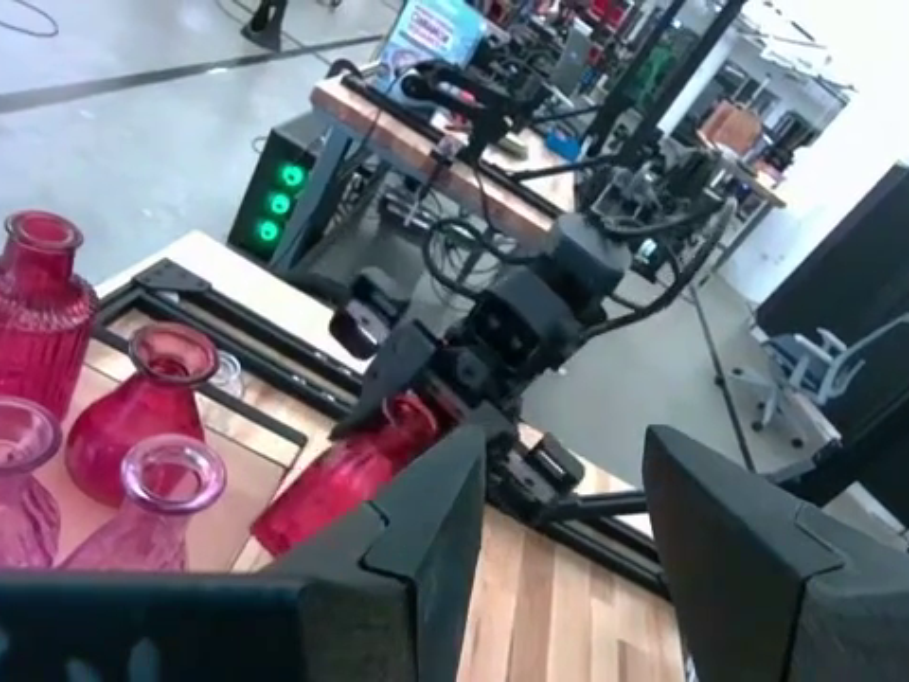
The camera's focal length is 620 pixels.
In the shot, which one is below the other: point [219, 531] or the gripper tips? point [219, 531]
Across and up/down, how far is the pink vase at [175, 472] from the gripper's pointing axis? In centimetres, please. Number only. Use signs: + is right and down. -13.5, 6.4
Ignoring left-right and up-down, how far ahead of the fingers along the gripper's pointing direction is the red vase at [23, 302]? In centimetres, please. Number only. 18.7
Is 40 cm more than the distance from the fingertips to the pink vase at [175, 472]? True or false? true
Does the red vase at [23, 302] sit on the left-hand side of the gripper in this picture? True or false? true
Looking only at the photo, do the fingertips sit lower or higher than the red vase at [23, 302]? lower
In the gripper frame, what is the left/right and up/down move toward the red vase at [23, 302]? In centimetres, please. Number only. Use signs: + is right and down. -25.0, 2.5
